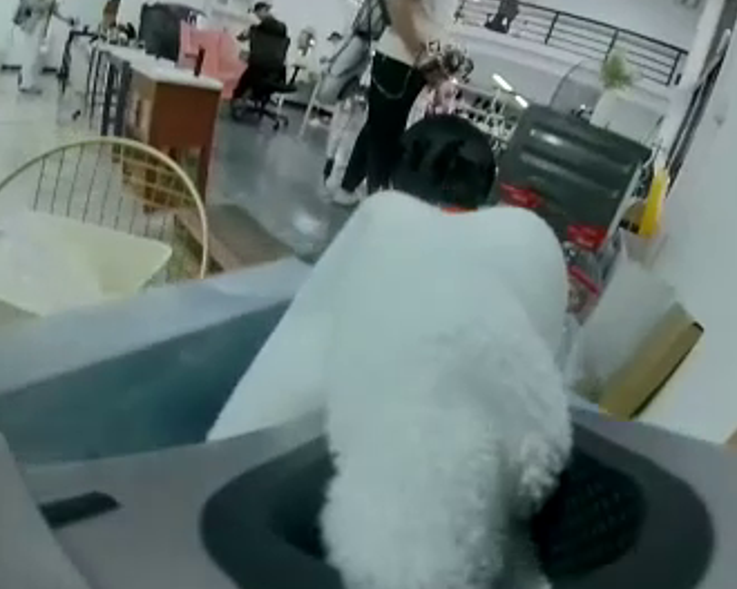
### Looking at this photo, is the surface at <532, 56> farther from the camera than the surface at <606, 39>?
yes

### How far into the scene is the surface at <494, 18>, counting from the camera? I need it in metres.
about 4.94 m

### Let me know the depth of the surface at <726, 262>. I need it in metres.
about 0.50 m

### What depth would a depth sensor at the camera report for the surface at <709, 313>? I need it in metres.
about 0.51 m

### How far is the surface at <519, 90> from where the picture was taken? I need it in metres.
about 5.18 m

